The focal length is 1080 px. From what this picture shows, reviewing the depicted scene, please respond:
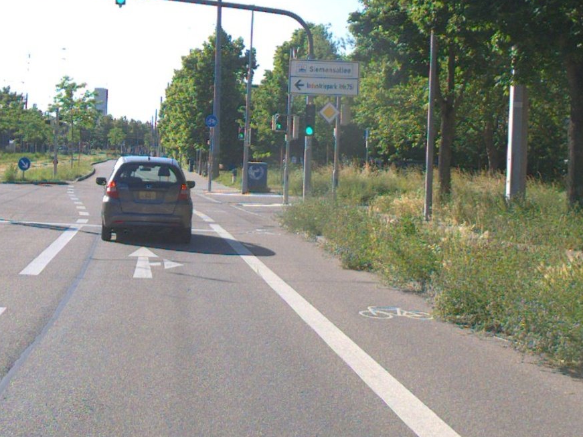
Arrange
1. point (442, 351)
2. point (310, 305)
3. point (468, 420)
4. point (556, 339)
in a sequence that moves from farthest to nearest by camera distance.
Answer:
point (310, 305) > point (442, 351) > point (556, 339) > point (468, 420)

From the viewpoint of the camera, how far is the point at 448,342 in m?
9.68

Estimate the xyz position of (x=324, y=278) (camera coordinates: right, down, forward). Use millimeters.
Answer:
(430, 760, 14687)

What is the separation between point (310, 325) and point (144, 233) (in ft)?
30.3

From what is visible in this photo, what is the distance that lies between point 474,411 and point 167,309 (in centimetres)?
477

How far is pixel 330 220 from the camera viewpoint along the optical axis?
889 inches

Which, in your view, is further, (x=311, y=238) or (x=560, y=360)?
(x=311, y=238)

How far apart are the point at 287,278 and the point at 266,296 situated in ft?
7.04

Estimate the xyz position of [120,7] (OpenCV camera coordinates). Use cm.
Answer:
(-440, -519, 2748)

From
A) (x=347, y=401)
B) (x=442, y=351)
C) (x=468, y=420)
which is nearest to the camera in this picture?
(x=468, y=420)

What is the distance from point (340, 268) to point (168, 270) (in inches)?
113

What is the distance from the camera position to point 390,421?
688 centimetres

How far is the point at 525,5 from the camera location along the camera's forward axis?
19.7 metres

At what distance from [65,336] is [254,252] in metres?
9.34

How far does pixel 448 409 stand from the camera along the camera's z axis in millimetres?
7027

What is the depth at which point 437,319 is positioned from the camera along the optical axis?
11.1m

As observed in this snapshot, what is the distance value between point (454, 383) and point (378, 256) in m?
6.03

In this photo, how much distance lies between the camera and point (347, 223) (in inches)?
749

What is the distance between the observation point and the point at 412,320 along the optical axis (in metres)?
11.0

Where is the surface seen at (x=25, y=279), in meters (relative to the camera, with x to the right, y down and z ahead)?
(-3.28, 0.73, 13.20)

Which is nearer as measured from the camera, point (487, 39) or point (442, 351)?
point (442, 351)

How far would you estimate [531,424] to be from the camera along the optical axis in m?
6.71

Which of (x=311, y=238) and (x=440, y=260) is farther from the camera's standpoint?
(x=311, y=238)
